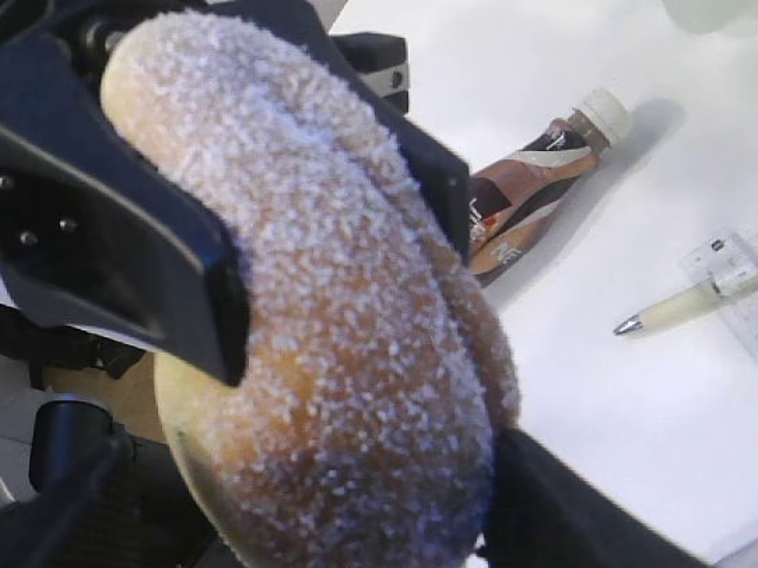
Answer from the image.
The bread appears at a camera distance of 9.7 cm.
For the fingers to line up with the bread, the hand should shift 0.5 cm to the right.
